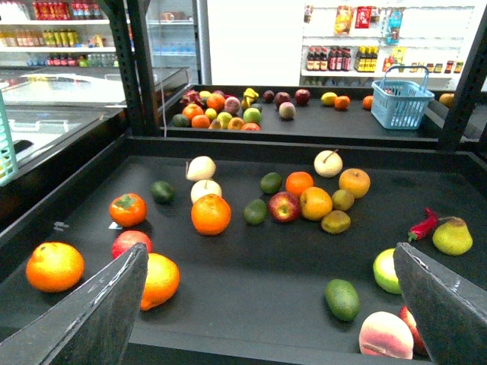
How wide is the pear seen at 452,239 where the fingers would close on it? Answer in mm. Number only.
70

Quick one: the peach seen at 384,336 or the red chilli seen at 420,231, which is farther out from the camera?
red chilli

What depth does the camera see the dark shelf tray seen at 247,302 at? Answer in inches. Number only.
22.3

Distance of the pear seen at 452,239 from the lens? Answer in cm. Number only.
64.1

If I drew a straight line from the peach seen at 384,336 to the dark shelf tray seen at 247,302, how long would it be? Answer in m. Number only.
0.236

